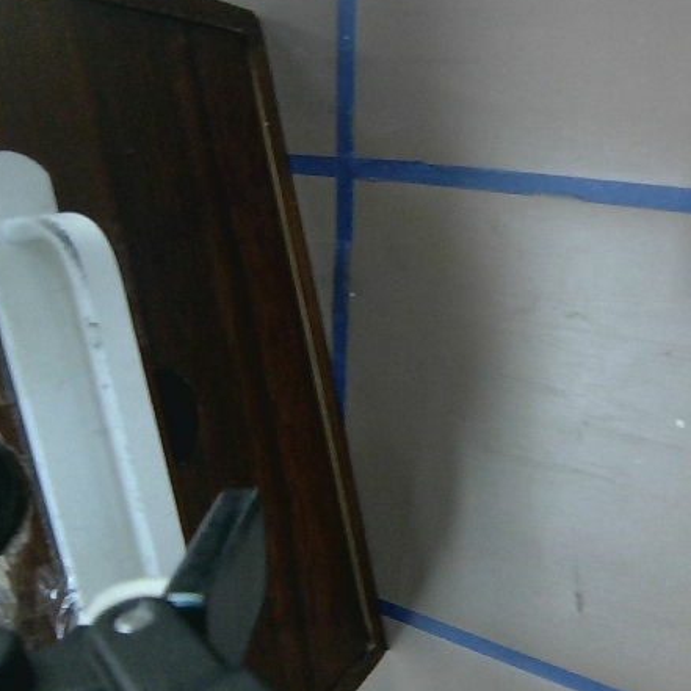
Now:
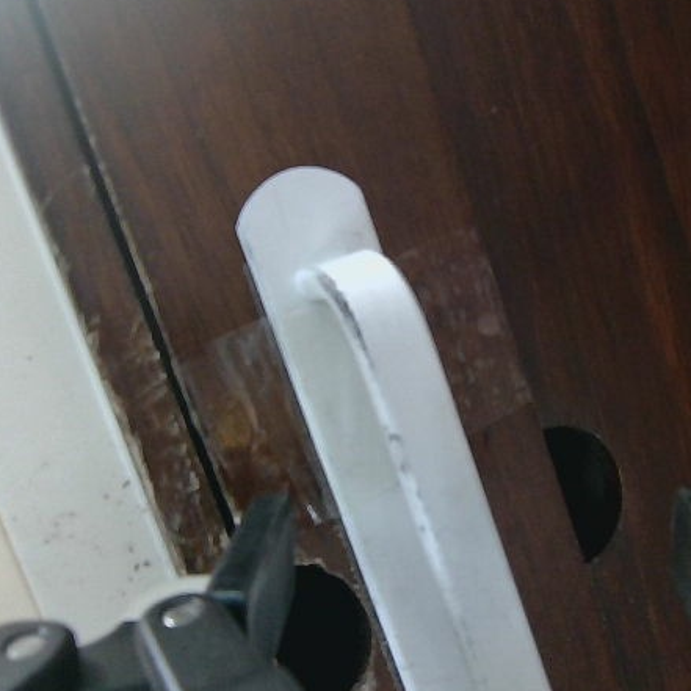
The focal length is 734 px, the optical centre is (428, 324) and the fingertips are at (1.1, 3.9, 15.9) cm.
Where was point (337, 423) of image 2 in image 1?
[25, 330]
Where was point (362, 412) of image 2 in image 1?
[45, 323]
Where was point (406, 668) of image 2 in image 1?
[58, 517]
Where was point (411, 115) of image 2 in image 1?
[81, 138]
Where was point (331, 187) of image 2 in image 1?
[30, 170]
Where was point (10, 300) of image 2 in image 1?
out of view
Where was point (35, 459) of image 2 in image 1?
out of view
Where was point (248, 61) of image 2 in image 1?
out of view
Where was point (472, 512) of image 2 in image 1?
[137, 381]
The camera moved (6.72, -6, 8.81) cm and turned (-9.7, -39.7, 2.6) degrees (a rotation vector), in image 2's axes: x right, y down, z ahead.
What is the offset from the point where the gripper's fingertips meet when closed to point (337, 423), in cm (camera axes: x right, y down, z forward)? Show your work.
In image 1: (25, 330)
Lens distortion: small
With the camera's turn undone = (25, 330) rotated by (9.7, 39.7, -2.6) degrees = (567, 211)
Disparity in x = 567 - 337 = 230 px
Pixels from centre = 567 - 428 = 139 px
Depth = (focal length * move right - pixels from centre * move ahead) / disparity = (734 * 6.72 - 139 * 8.81) / 230 = (4932.48 - 1224.59) / 230 = 3707.89 / 230 = 16.1 cm
Right of the camera = (x - centre x) * depth / focal length = (337 - 428) * 16.1 / 734 = -2.0 cm
Down from the camera = (y - centre y) * depth / focal length = (423 - 324) * 16.1 / 734 = 2.2 cm
From the fingertips = (right, down, depth) - fingertips = (-2.0, 2.2, 16.1) - (1.1, 3.9, 15.9) = (-3.1, -1.7, 0.2) cm
Between the fingers? maybe
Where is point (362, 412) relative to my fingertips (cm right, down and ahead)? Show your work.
In image 1: (45, 323)
Lens distortion: small
With the camera's turn undone = (45, 323) rotated by (9.7, 39.7, -2.6) degrees = (583, 203)
Disparity in x = 583 - 362 = 221 px
Pixels from centre = 583 - 428 = 155 px
Depth = (focal length * move right - pixels from centre * move ahead) / disparity = (734 * 6.72 - 155 * 8.81) / 221 = (4932.48 - 1365.55) / 221 = 3566.93 / 221 = 16.1 cm
Right of the camera = (x - centre x) * depth / focal length = (362 - 428) * 16.1 / 734 = -1.4 cm
Down from the camera = (y - centre y) * depth / focal length = (412 - 324) * 16.1 / 734 = 1.9 cm
From the fingertips = (right, down, depth) - fingertips = (-1.4, 1.9, 16.1) - (1.1, 3.9, 15.9) = (-2.5, -2.0, 0.2) cm
Between the fingers? no
